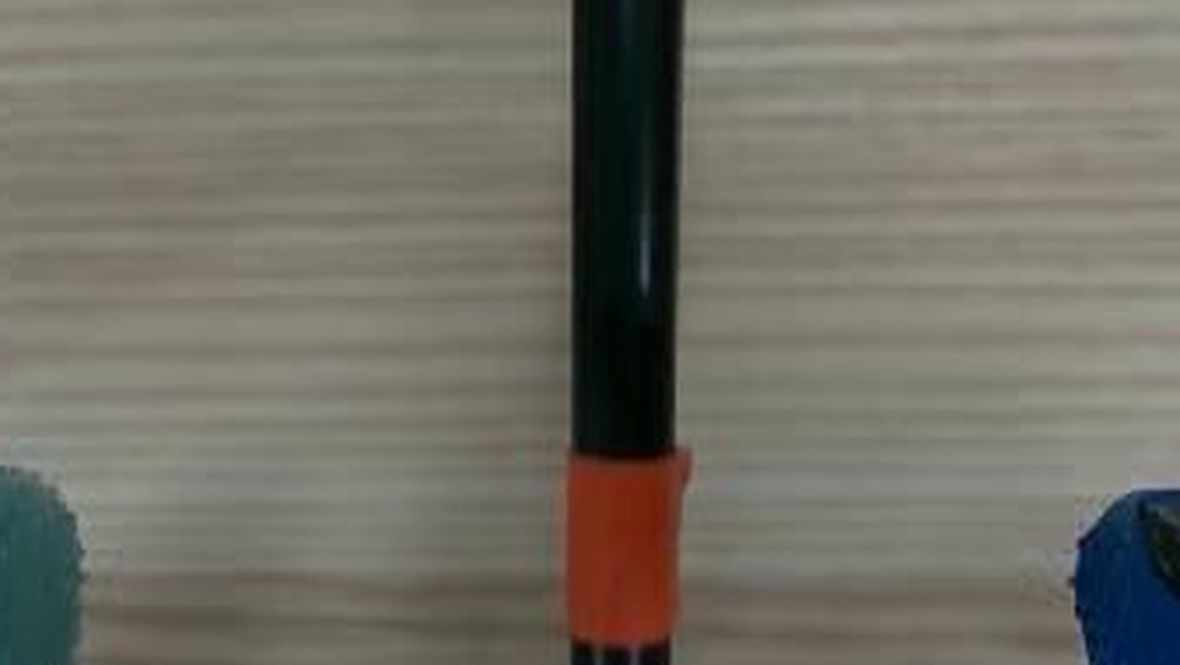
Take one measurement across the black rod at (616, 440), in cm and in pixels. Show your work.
Physical size ≈ 1.1 cm
Endpoints: (572, 440), (674, 441)
Size in the image = √((674 - 572)² + (441 - 440)²) = 102 px
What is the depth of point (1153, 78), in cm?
16.1
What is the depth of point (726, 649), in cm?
18.8
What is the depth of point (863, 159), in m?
0.165
